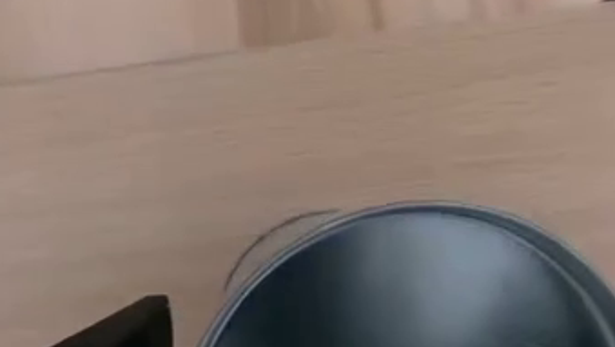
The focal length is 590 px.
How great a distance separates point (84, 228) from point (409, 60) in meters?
0.107

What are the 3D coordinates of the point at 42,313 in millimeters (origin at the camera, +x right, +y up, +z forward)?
(-74, -39, 164)

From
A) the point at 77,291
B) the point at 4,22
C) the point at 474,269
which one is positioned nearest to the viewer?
the point at 474,269

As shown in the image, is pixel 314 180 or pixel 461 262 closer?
pixel 461 262

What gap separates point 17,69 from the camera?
21.2cm

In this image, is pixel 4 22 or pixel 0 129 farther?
pixel 4 22

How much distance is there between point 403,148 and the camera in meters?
0.176

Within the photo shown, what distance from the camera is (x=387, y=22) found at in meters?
0.225

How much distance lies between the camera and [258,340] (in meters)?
0.088

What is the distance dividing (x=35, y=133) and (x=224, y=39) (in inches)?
3.10

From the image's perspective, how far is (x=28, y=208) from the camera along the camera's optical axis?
0.545 feet

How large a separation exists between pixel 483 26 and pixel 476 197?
2.07 inches

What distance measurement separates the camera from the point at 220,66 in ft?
0.572

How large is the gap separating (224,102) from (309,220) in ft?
0.139

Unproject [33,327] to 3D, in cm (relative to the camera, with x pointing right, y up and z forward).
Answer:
(-7.6, -4.3, 16.3)

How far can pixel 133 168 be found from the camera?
16.9cm

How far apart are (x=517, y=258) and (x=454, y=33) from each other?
110 mm

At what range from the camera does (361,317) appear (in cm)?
8.7

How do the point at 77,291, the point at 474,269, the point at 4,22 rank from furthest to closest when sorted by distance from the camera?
the point at 4,22 > the point at 77,291 > the point at 474,269

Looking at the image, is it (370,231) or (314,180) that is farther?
(314,180)

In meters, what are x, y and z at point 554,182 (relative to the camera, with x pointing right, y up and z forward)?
(0.077, -0.003, 0.179)

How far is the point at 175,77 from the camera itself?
0.173 metres
